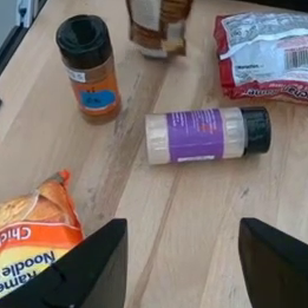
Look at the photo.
Estimate how far from the lens the purple-labelled bottle at x=209, y=134 is. Give it in cm.

34.0 centimetres.

From the camera, how far is the red noodle packet at x=286, y=59 (cm)?

37.7 centimetres.

What's the as-the-crow-flies distance from the purple-labelled bottle at x=209, y=134 to the red noodle packet at x=286, y=59 (cm)?

11.5 centimetres.

